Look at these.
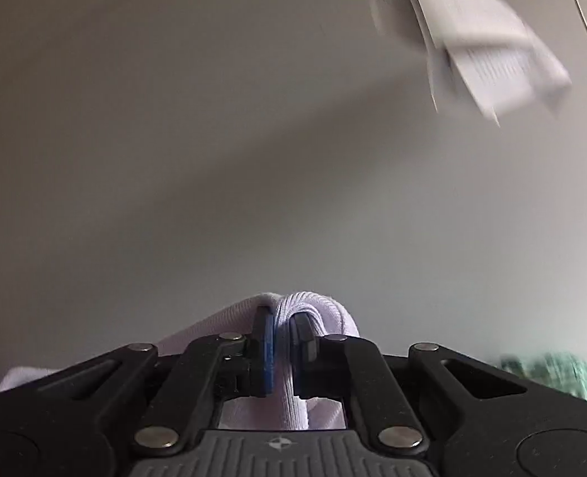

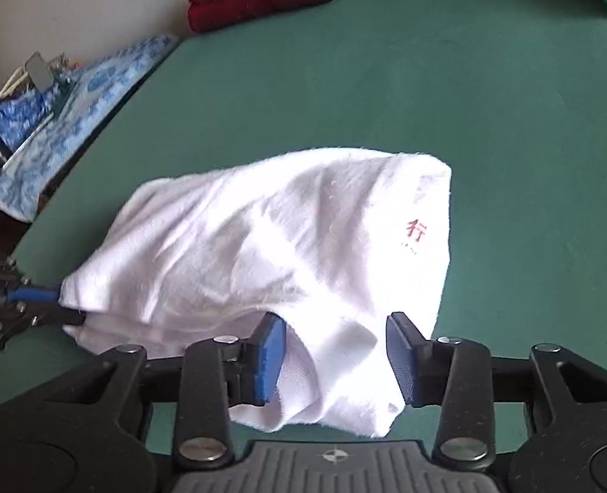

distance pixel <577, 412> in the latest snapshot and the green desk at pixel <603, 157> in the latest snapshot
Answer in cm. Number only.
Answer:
23.4
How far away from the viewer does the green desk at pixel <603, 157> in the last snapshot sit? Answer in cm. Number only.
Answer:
22.6
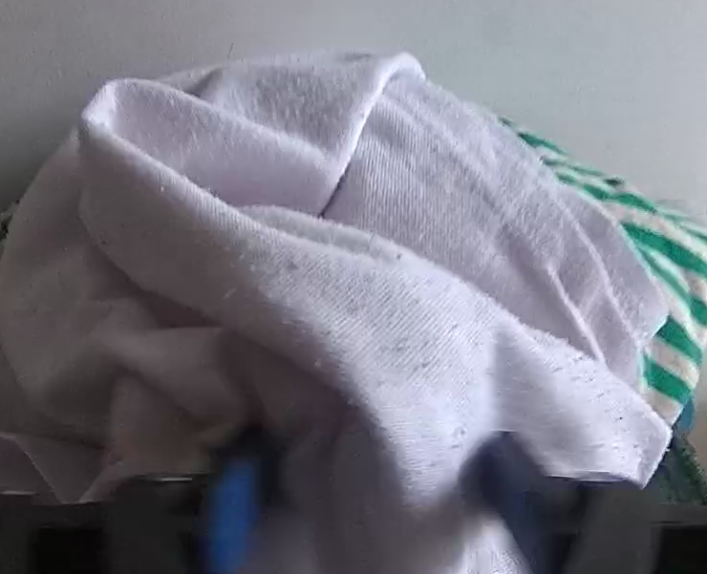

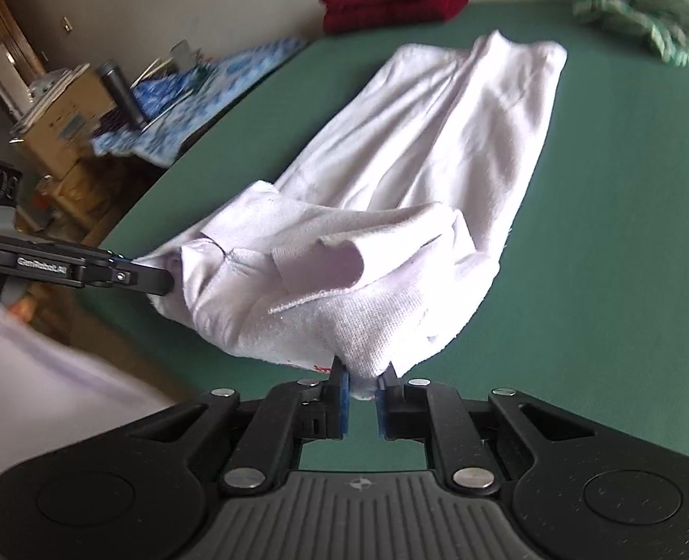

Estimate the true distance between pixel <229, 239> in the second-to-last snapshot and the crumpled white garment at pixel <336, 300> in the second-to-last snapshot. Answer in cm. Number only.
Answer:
2.4
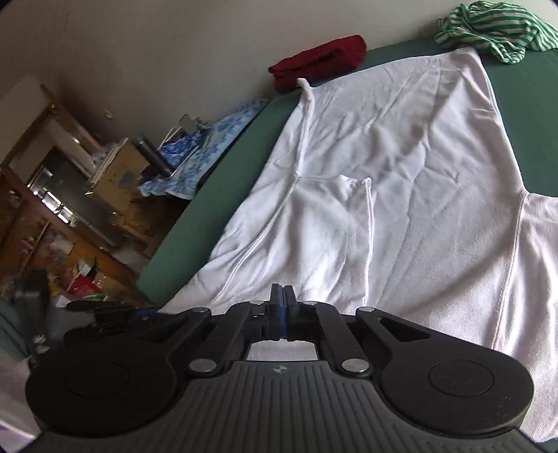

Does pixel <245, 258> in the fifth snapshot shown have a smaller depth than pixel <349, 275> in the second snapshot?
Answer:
no
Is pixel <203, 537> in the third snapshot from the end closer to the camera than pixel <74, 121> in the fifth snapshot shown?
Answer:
yes
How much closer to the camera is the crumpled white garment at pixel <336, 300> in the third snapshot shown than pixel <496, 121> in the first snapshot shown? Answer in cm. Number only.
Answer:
56.5
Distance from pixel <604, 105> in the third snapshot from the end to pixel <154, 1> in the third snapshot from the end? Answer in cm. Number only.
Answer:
26.1
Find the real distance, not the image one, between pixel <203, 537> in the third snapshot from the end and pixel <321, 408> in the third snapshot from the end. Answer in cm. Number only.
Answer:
4.1
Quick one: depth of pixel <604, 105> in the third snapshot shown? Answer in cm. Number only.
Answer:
39.4
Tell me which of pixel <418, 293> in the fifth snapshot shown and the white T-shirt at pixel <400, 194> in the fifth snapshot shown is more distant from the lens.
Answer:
white T-shirt at pixel <400, 194> in the fifth snapshot shown
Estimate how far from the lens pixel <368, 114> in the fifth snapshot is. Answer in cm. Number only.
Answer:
35.6
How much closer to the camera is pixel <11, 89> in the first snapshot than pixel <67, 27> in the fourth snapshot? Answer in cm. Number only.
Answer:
22.5
